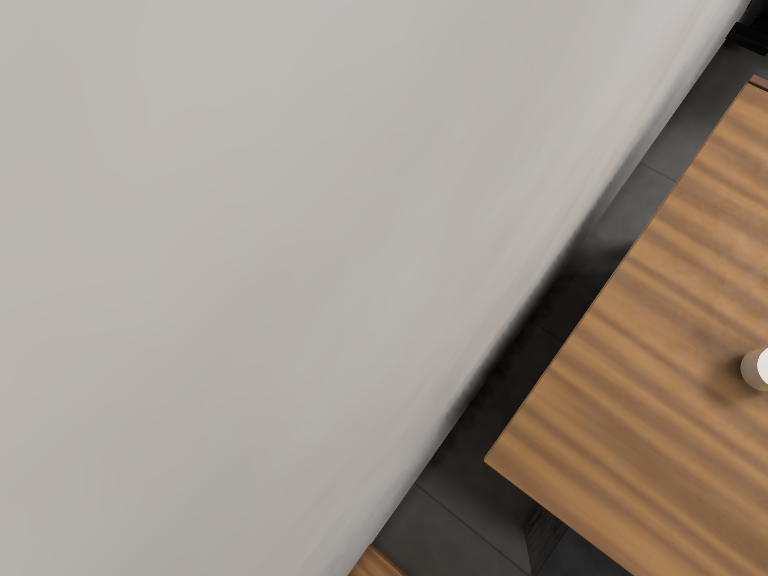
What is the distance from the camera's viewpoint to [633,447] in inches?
34.16

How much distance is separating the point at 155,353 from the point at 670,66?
2.662 feet

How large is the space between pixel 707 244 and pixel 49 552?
3.267 feet

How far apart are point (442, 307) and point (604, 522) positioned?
2.184 feet

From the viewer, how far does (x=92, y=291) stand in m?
0.096

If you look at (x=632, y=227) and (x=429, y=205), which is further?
(x=632, y=227)

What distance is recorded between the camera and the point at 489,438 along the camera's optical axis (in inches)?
64.05

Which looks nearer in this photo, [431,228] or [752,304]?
[431,228]

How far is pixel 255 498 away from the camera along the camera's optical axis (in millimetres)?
264

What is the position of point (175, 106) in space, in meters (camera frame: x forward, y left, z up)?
(0.087, 0.033, 0.029)

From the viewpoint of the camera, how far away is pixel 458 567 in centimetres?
157.4

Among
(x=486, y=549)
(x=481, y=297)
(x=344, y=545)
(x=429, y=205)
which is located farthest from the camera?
(x=486, y=549)

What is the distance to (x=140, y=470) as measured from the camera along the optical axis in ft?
0.490

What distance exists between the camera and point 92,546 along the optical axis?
0.498 ft

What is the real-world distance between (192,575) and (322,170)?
21.0cm

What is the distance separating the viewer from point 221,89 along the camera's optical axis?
93 millimetres

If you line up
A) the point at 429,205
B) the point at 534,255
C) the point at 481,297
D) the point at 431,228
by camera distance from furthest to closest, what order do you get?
the point at 534,255 → the point at 481,297 → the point at 431,228 → the point at 429,205

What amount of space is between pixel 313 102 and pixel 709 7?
2.628 ft

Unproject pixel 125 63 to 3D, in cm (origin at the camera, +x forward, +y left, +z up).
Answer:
(7.6, 3.6, 3.1)

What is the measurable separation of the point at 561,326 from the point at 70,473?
1.643 metres

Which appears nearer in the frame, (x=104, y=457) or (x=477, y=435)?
(x=104, y=457)

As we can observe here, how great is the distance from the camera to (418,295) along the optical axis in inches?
11.78

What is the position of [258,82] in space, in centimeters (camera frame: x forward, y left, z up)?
(10.0, 2.3, 3.7)
